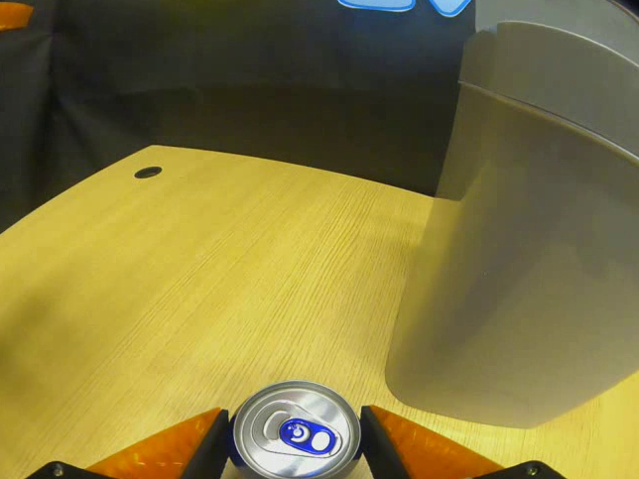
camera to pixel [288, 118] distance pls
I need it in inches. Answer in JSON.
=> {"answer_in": 20.3}
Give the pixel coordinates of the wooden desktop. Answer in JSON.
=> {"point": [132, 310]}
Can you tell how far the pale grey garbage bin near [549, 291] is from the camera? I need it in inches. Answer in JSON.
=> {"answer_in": 4.5}
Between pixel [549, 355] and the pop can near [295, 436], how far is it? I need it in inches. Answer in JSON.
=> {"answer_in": 5.8}
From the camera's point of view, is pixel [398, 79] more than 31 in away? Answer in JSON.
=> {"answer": false}
